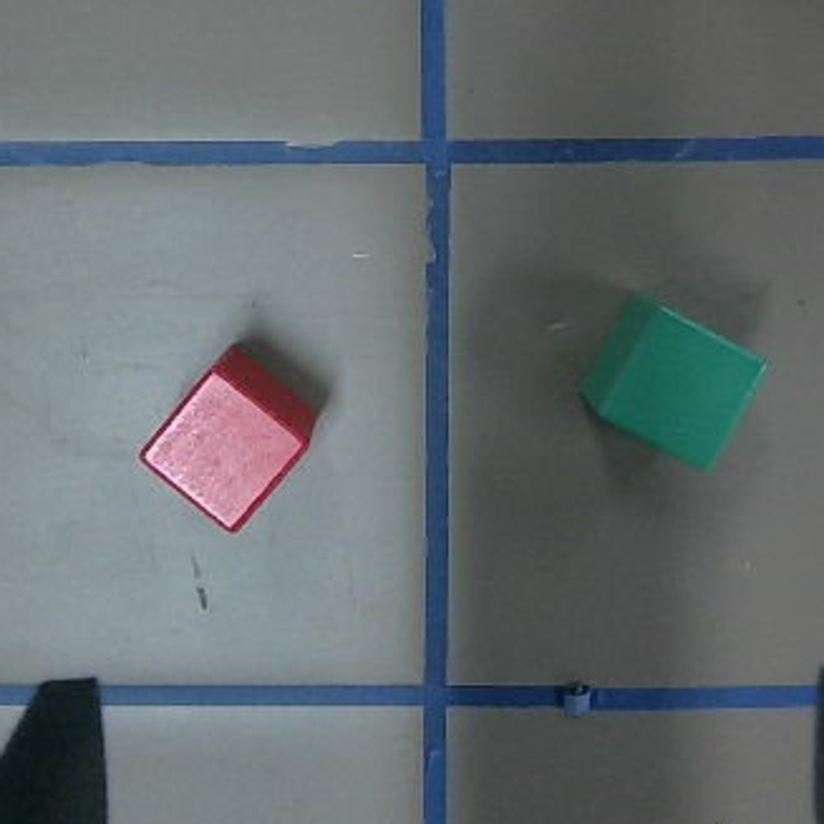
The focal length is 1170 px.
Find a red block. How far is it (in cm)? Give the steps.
Location: (243, 427)
Opposite edges: (186, 495), (280, 383)
Size in pixels = √((280 - 186)² + (495 - 383)²) = 146 px
True size ≈ 6.0 cm
Distance = focal length × true size / size in pixels = 1170 × 6.0 / 146 = 48.1 cm
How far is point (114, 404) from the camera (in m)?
0.51
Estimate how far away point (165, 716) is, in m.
0.52
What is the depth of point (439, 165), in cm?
49.1
